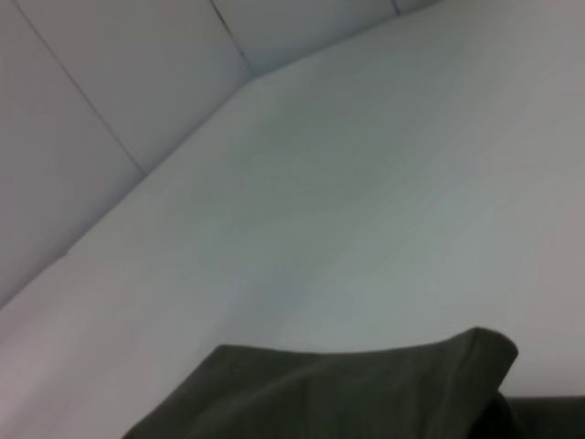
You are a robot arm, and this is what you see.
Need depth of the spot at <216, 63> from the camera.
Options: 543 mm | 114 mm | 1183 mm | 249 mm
1183 mm
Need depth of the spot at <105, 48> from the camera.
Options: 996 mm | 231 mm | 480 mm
996 mm
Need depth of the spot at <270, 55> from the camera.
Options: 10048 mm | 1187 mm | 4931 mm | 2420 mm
1187 mm
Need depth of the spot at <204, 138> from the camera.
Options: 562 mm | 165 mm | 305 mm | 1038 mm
1038 mm
